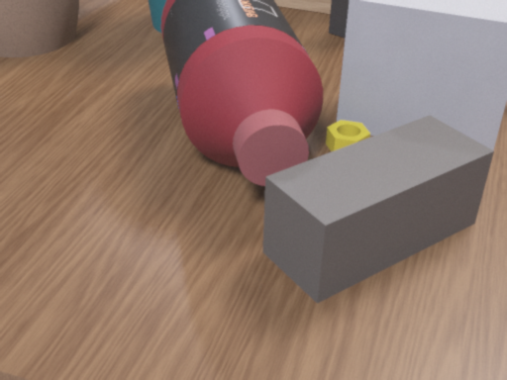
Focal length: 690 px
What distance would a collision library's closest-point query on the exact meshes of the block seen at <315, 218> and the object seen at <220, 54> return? ~0.9 cm.
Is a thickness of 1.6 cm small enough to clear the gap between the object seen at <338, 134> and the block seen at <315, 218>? Yes.
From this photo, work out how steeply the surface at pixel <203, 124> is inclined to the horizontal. ~89°.
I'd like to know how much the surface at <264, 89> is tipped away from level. ~36°.
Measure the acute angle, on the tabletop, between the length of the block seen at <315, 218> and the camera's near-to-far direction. ~54°.
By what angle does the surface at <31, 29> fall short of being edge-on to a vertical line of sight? ~10°.
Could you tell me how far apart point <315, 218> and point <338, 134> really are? ~11.1 cm.
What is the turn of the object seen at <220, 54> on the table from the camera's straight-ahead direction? ~12°.
